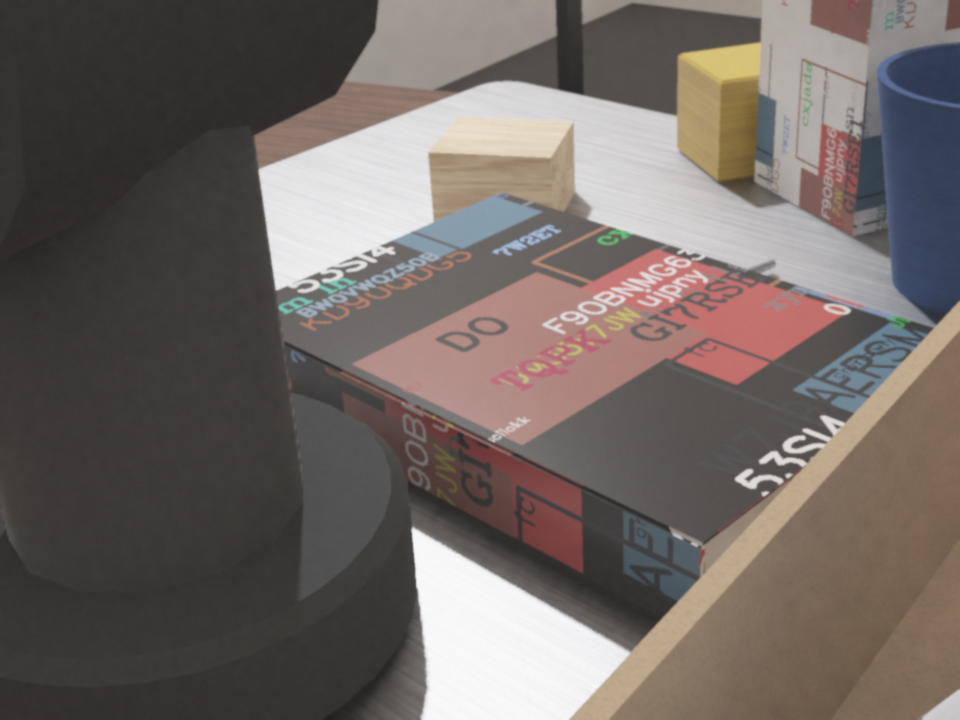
1. which one closer to camera, pixel (312, 454) or the block near (502, 163)?
Pixel (312, 454).
2. How far does the camera sit from the book near (587, 382)?
Approximately 38.1 centimetres.
3. Quick one: depth of pixel (89, 310)?
Approximately 26.2 centimetres.
4. Work out how far pixel (806, 696) is from the camera's viewpoint.
Approximately 27.5 centimetres.
5. Which one is more in the foreground, pixel (842, 404) or pixel (303, 718)?
Pixel (303, 718).
